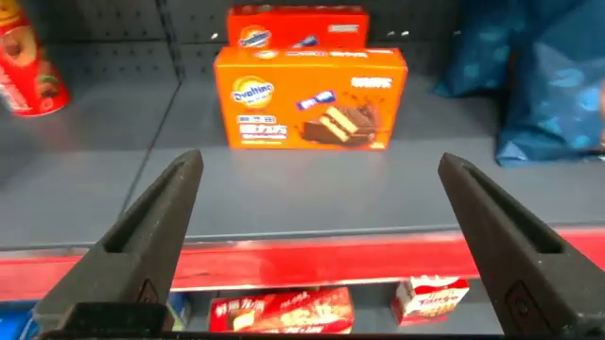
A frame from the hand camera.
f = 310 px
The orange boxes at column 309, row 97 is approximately ten centimetres in width.
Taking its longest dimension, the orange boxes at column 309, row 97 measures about seventeen centimetres.
